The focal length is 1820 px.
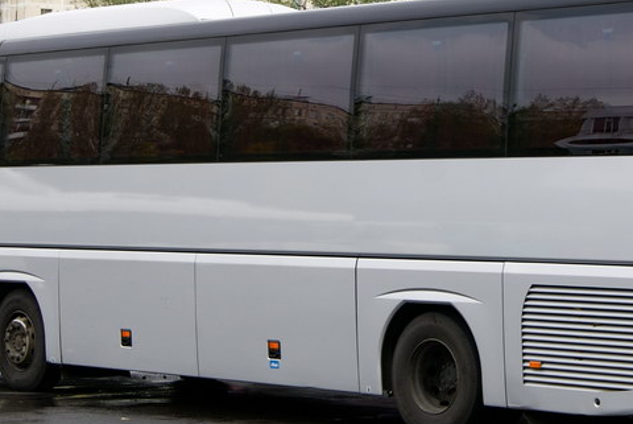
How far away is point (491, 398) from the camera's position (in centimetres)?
1319

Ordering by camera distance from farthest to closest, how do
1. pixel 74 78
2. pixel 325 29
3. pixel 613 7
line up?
pixel 74 78 > pixel 325 29 > pixel 613 7

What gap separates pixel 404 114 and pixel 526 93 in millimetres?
1266

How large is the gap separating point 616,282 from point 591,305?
32cm

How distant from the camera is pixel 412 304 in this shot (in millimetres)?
14010

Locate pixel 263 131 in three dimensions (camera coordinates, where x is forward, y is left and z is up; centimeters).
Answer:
(1527, 45, 67)

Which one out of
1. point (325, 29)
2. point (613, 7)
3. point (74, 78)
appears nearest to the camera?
point (613, 7)

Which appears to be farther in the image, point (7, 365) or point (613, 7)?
point (7, 365)

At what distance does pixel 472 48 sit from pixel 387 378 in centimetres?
267

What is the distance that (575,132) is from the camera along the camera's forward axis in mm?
12616

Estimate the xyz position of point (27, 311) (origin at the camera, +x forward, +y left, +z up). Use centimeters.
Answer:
(1810, 283, -96)

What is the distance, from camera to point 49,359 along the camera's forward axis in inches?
700

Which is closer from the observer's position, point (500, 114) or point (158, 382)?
point (500, 114)

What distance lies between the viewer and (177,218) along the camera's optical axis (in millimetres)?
16087

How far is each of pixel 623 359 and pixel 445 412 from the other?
1960mm

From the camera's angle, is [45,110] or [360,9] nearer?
[360,9]

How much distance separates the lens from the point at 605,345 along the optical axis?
40.3 ft

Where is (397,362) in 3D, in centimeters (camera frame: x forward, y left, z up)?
(1399, -62, -115)

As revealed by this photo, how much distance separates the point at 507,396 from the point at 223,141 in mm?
3889

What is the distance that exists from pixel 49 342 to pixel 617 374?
7185mm

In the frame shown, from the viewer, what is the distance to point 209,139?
15.8 metres

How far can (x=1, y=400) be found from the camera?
57.7 ft

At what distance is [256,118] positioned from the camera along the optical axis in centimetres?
1536
